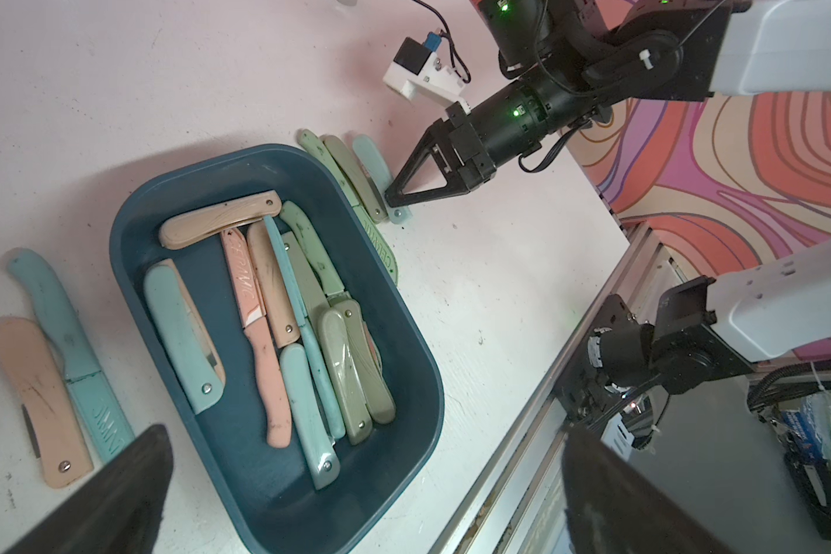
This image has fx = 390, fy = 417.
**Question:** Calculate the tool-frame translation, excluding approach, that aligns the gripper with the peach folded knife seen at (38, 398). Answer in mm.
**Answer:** Left: 186 millimetres, down: 98 millimetres.

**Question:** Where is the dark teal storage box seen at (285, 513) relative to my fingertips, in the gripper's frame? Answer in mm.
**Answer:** Left: 50 millimetres, down: 191 millimetres, forward: 90 millimetres.

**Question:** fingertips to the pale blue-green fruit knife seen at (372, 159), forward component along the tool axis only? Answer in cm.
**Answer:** ~33.3 centimetres.

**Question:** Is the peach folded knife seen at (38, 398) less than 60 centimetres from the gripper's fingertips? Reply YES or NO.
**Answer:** YES.

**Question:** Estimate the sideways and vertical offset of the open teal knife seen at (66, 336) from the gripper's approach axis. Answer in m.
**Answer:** Left: 0.181 metres, down: 0.078 metres.

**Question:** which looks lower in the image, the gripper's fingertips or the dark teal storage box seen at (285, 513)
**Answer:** The dark teal storage box seen at (285, 513).

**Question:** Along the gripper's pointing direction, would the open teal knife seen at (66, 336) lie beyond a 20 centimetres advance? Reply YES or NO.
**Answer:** NO.

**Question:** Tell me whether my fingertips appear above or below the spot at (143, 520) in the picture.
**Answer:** Above.

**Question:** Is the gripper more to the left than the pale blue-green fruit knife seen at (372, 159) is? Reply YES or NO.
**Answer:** YES.

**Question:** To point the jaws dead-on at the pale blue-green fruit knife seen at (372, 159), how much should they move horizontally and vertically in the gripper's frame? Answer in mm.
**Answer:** Right: 13 millimetres, down: 40 millimetres.

